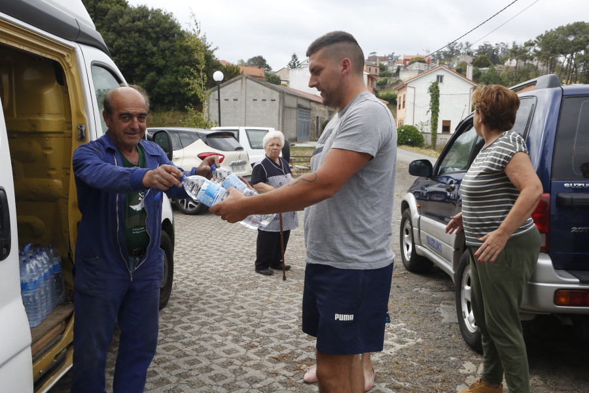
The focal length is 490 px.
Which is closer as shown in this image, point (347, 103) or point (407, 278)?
point (347, 103)

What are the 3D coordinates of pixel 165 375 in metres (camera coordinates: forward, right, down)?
(3.65, -0.97, 1.34)

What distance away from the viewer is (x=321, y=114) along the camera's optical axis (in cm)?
4981

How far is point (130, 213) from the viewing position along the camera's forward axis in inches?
105

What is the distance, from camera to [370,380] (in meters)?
3.50

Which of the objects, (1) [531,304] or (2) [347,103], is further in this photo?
(1) [531,304]

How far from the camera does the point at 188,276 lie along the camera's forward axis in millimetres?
6398

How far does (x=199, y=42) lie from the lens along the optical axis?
21.5 m

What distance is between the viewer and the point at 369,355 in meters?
3.57

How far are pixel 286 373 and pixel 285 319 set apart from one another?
1.14m

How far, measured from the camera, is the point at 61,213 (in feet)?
11.1

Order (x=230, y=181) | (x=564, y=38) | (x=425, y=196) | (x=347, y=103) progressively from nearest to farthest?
(x=347, y=103)
(x=230, y=181)
(x=425, y=196)
(x=564, y=38)

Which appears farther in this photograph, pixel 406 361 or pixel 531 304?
pixel 406 361

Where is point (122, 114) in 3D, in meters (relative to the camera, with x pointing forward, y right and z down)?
(2.65, -0.94, -0.44)

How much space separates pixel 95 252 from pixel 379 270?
150cm

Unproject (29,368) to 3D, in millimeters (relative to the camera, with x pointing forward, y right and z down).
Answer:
(2076, -1134, 734)

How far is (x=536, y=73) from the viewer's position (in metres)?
63.9

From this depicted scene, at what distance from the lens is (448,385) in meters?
3.53

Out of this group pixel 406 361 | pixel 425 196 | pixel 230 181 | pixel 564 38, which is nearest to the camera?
pixel 230 181

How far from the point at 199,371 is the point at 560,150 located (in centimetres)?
305

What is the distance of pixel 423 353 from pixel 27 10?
369cm

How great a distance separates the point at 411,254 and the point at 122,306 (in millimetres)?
4415

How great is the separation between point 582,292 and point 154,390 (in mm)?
2943
